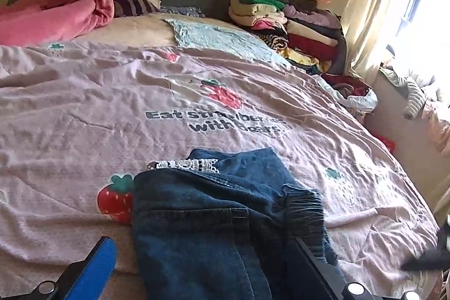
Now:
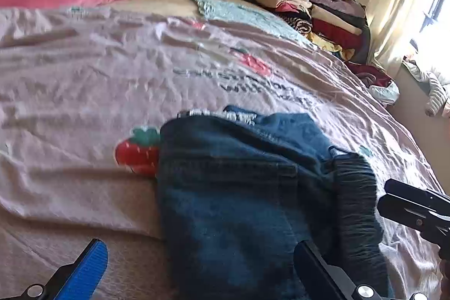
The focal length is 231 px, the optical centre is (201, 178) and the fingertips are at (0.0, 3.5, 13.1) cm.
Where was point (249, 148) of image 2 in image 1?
[207, 196]
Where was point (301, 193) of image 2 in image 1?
[253, 232]
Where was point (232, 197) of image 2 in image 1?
[193, 241]
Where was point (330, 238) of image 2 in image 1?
[279, 269]
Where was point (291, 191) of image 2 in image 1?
[244, 231]
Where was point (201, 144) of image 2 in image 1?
[165, 196]
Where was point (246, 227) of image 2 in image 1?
[205, 265]
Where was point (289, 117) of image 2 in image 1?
[251, 155]
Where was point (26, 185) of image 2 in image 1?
[25, 232]
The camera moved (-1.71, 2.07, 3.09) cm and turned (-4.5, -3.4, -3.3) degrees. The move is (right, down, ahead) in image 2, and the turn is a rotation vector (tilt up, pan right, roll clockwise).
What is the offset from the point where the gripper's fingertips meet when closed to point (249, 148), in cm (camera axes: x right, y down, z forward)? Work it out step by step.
Match in image 1: (207, 196)
Lens distortion: small
With the camera's turn undone = (207, 196) rotated by (4.5, 3.4, 3.3) degrees = (220, 179)
Disparity in y = 179 - 148 = 31 px
Pixels from centre = 179 - 178 = 1 px
Depth = (focal length * move down - pixels from centre * move ahead) / disparity = (231 * 2.07 - 1 * 3.09) / 31 = (478.17 - 3.09) / 31 = 475.08 / 31 = 15.3 cm
Right of the camera ~ 3.3 cm
Down from the camera ~ -2.1 cm
Offset = (right, down, depth) - fingertips = (3.3, -2.1, 15.3) - (0.0, 3.5, 13.1) = (3.3, -5.6, 2.2) cm
Would the fingertips close on that exact spot? no
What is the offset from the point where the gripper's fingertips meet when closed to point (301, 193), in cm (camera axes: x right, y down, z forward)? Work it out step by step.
Match in image 1: (253, 232)
Lens distortion: too large to triangulate
Depth by eye ~ 14.1 cm
Right of the camera ~ 6.6 cm
Down from the camera ~ 1.0 cm
Offset = (right, down, depth) - fingertips = (6.6, 1.0, 14.1) - (0.0, 3.5, 13.1) = (6.6, -2.5, 1.0) cm
Would the fingertips close on that exact spot? no
